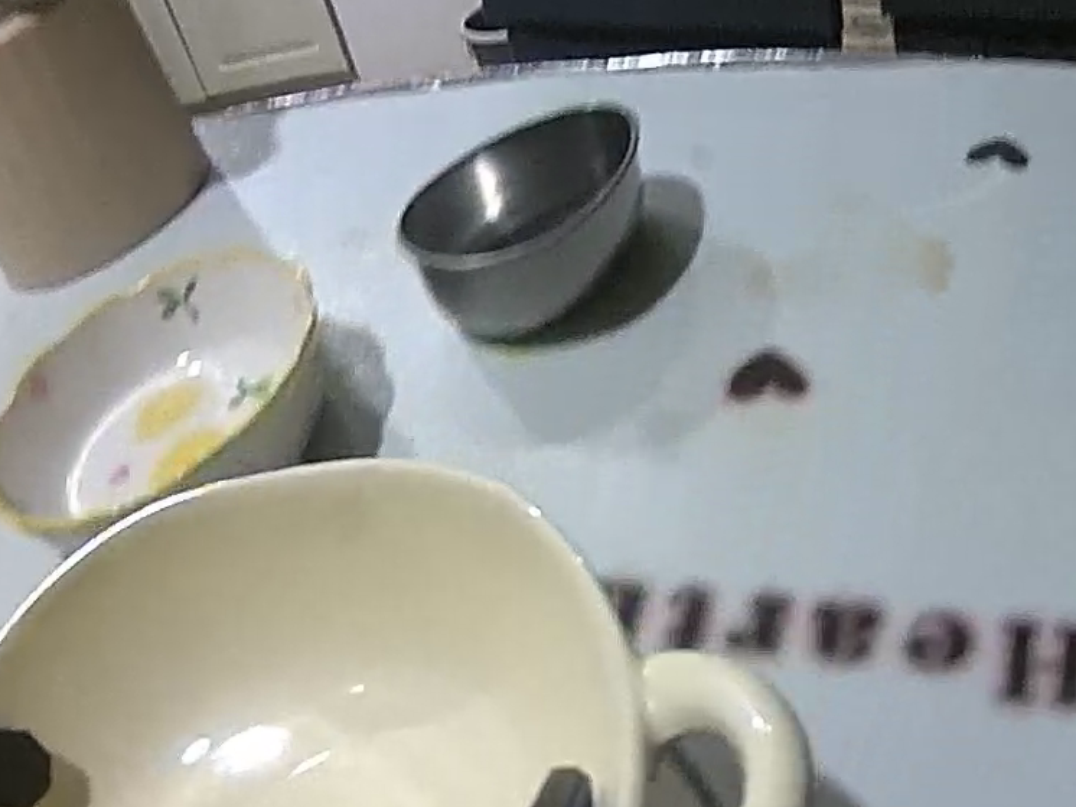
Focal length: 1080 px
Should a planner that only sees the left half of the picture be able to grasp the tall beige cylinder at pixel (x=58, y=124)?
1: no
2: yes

2

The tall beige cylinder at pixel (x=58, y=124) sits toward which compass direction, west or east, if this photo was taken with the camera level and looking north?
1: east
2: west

2

